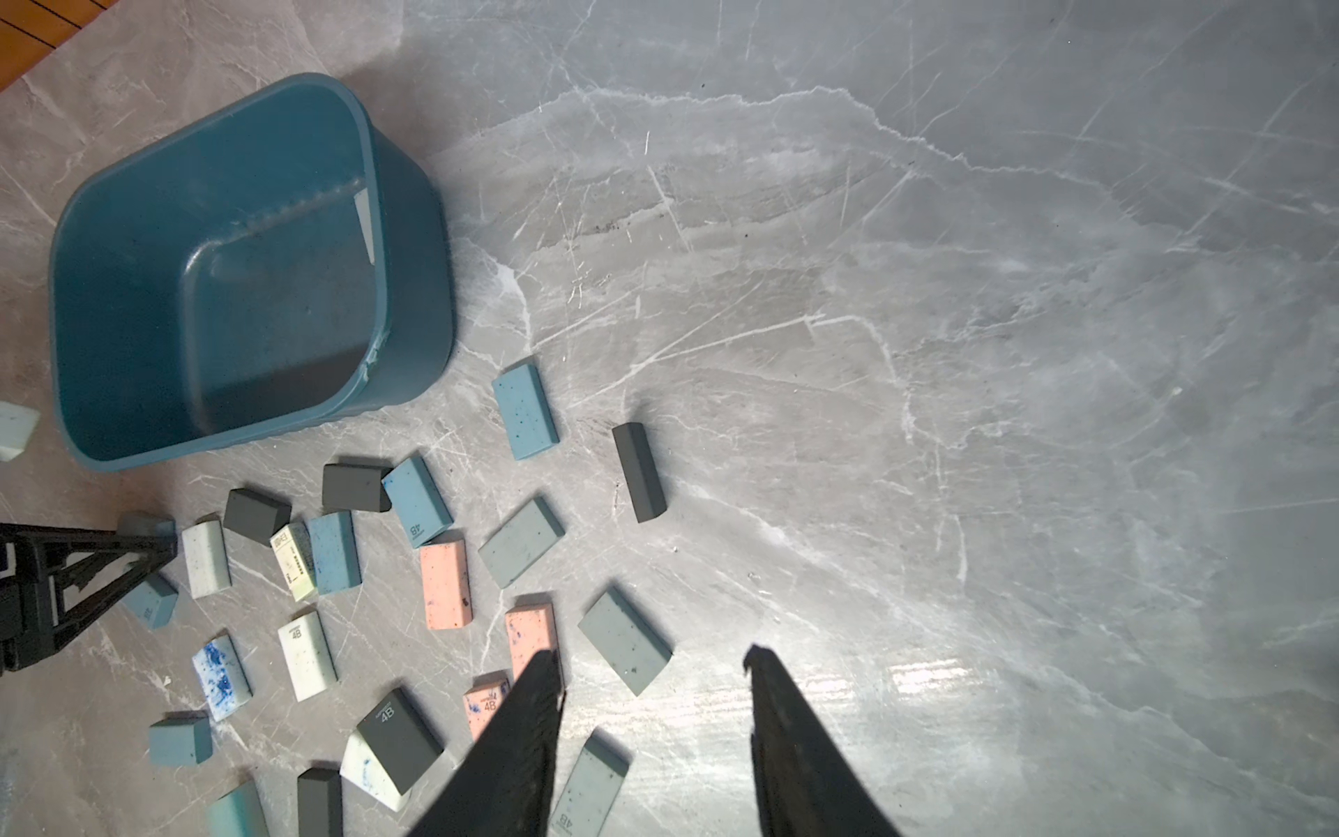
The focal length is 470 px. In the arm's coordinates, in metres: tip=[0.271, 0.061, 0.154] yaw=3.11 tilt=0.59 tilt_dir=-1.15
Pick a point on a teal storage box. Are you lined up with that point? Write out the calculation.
Teal storage box: pixel (413, 291)
Going straight down, the gripper lands at: (738, 537)
Offset right in the picture ≈ -0.157 m
Offset up in the picture ≈ 0.113 m
Picture right, in the arm's axes = (cos(yaw), sin(yaw)) = (cos(3.11), sin(3.11)) = (-1.000, 0.032)
Picture up, in the arm's axes = (-sin(yaw), cos(yaw)) = (-0.032, -1.000)
Move = offset right · picture right + offset up · picture up = -0.157 · (-1.000, 0.032) + 0.113 · (-0.032, -1.000) = (0.153, -0.118) m
Target = tip + move = (0.271, 0.061) + (0.153, -0.118) = (0.424, -0.057) m
Length of the move = √(0.153² + (-0.118)²) = 0.193 m
Lined up (within 0.02 m)? 0.193 ≥ 0.02, so no
